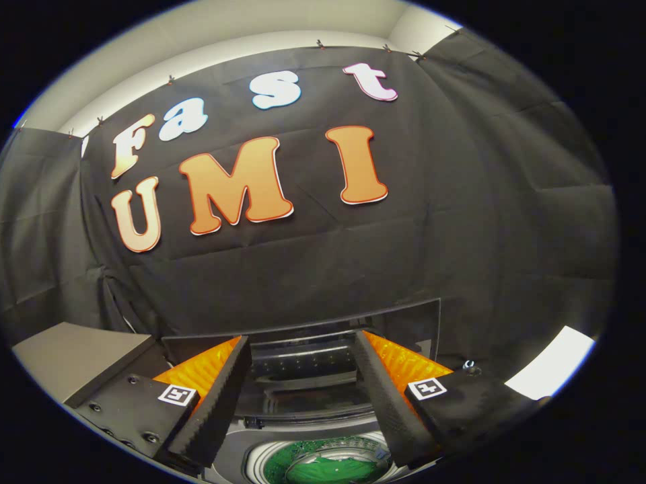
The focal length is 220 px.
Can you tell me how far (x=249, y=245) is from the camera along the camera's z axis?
75.9cm

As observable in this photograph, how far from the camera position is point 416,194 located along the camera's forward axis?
75.5cm

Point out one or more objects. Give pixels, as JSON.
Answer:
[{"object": "washing machine", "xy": [328, 429]}]

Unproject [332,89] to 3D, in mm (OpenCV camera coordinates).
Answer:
(64, -728, 703)

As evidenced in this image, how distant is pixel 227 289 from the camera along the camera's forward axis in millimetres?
777

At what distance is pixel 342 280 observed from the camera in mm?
775

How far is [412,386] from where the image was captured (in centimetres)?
6.5

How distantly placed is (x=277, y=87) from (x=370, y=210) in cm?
71.0

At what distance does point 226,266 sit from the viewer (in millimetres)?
766

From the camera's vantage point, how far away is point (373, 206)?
2.478 ft

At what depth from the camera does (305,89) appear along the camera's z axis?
0.697 metres

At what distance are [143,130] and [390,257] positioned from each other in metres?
1.319

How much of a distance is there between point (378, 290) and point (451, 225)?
0.406m

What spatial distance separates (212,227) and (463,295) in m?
1.054

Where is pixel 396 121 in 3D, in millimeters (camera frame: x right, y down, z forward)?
(308, -558, 729)
